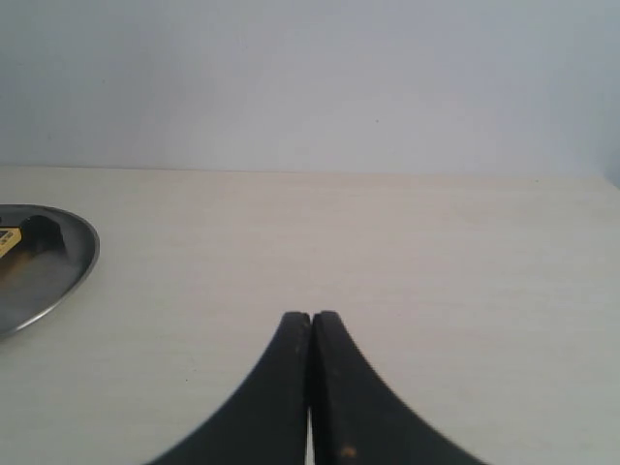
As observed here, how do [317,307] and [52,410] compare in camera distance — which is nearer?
[52,410]

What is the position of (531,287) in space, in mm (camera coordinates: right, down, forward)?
(218, 72, 471)

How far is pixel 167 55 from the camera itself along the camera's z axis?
62.0 cm

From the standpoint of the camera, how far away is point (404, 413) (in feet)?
0.245

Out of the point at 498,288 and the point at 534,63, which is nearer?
the point at 498,288

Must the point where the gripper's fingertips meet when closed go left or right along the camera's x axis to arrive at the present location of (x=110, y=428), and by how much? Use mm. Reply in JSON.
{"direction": "left", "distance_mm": 132}

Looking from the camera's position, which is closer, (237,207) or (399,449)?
(399,449)

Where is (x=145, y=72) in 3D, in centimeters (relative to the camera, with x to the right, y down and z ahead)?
(-21.3, -18.5, 63.1)

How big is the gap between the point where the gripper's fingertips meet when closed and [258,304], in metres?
0.321

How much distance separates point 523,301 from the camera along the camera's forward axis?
450 mm

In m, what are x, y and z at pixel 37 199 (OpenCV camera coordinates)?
(-0.339, -0.018, 0.603)

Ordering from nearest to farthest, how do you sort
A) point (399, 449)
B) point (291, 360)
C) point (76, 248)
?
point (399, 449) < point (291, 360) < point (76, 248)

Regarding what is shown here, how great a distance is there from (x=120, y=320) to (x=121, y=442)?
0.401ft

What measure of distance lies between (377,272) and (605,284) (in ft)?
0.739

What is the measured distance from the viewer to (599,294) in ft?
1.519

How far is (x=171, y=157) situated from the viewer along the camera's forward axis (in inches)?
27.22

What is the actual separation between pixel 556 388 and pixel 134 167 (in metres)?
0.590

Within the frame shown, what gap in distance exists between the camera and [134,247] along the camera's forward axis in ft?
1.676

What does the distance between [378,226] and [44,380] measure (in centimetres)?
36.6

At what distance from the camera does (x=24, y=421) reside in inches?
12.65

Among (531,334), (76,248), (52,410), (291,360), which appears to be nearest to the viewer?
(291,360)

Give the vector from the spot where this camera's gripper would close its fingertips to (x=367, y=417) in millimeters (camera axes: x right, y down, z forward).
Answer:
(7, -3, -47)

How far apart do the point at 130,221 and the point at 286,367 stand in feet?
1.689

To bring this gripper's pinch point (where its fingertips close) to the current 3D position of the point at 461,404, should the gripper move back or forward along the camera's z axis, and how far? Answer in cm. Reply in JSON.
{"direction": "forward", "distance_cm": 22.5}

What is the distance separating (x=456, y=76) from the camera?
0.621 meters

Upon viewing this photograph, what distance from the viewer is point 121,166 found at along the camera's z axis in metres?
0.699

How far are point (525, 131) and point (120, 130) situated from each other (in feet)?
1.839
